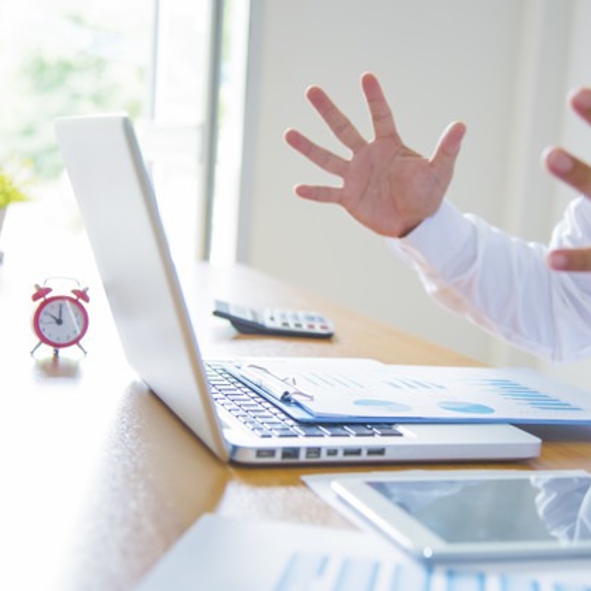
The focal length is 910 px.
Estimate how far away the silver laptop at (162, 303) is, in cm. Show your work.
Edges: (61, 117), (502, 458)
Physical size ~ 40.9 cm
Size in pixels = sqrt((502 - 61)**2 + (458 - 117)**2) = 557 px
Distance = focal length * physical size / size in pixels = 910 * 40.9 / 557 = 66.8 cm
